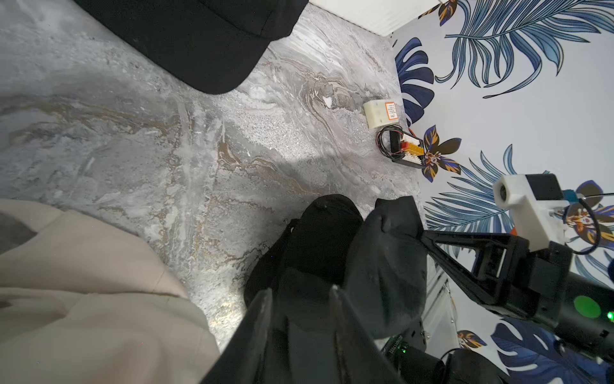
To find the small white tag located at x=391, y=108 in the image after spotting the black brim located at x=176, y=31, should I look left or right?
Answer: right
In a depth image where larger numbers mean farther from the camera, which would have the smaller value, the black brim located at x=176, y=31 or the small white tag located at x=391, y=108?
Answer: the black brim
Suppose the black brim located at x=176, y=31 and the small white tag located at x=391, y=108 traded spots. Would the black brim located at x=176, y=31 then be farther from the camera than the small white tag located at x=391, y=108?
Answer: yes
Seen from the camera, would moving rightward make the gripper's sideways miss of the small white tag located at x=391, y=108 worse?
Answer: no
